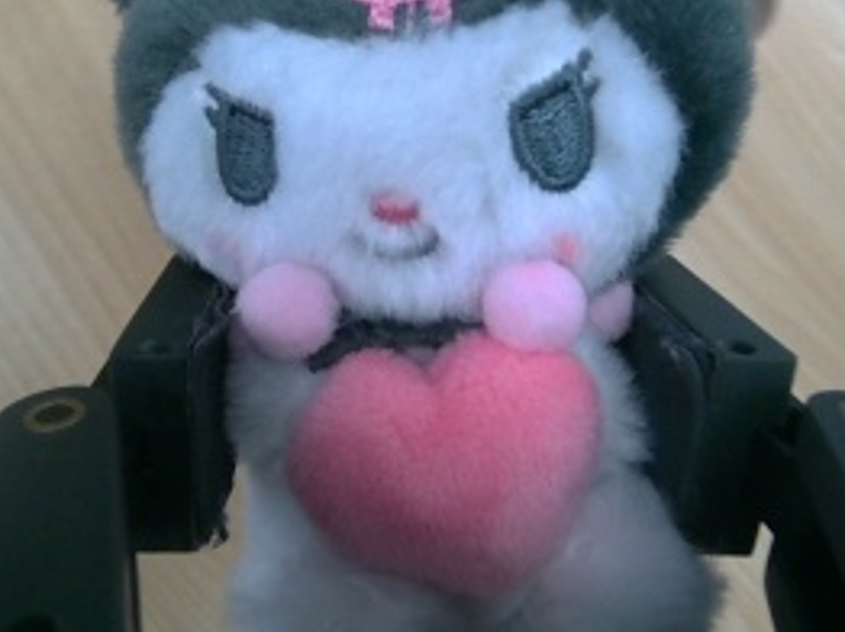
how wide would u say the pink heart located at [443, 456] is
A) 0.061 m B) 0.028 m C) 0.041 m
B)

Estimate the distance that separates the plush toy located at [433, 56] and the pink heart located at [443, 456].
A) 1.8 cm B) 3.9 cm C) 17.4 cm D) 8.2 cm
B)

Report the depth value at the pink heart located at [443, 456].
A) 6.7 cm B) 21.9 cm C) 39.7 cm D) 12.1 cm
A)

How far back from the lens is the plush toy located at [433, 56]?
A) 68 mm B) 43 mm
A)

